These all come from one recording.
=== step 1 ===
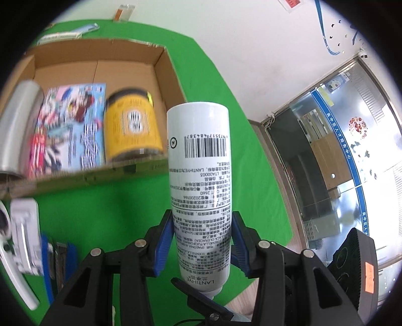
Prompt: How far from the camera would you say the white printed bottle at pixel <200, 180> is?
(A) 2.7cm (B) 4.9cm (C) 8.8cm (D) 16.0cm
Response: (C) 8.8cm

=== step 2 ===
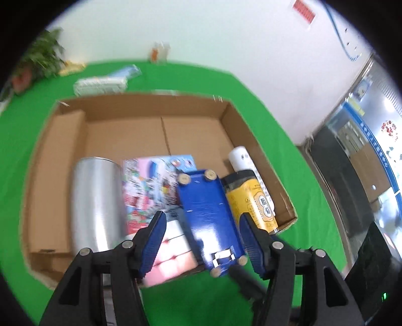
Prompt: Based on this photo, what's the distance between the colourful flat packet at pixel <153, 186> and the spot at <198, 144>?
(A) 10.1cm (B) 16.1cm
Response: (B) 16.1cm

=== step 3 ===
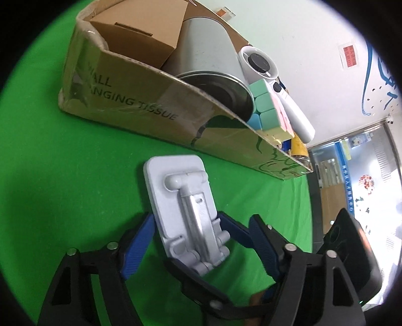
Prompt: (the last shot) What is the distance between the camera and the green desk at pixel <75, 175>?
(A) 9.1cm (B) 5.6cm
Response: (A) 9.1cm

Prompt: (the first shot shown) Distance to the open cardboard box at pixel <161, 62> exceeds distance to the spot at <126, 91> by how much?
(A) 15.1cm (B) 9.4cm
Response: (A) 15.1cm

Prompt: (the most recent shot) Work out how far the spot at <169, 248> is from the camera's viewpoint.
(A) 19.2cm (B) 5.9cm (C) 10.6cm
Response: (C) 10.6cm

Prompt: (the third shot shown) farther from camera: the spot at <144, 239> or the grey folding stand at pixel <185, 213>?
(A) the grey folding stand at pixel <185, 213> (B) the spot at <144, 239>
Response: (A) the grey folding stand at pixel <185, 213>

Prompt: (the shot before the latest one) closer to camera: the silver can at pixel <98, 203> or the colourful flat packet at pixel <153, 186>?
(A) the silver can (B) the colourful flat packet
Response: (A) the silver can

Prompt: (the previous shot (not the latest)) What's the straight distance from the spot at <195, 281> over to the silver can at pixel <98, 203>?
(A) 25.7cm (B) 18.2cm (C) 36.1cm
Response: (B) 18.2cm

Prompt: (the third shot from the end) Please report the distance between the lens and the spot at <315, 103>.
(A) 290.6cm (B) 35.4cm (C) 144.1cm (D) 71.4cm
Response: (C) 144.1cm

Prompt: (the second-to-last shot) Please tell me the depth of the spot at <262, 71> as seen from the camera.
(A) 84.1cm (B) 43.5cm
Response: (A) 84.1cm

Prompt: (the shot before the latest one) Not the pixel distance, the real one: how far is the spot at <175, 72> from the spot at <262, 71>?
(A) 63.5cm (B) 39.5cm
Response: (A) 63.5cm

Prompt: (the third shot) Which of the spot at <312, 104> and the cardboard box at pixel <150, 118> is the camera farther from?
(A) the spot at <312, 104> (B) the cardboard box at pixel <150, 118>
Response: (A) the spot at <312, 104>

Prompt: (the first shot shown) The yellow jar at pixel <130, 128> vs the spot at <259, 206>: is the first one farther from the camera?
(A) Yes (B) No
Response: (B) No

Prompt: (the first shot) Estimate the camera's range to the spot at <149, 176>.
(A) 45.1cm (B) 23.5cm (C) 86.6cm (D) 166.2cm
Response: (B) 23.5cm

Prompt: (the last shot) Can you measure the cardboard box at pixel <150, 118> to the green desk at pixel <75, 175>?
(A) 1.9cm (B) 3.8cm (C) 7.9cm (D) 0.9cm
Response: (C) 7.9cm

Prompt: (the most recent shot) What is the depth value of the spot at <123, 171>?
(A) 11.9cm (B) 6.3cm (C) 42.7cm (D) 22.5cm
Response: (A) 11.9cm

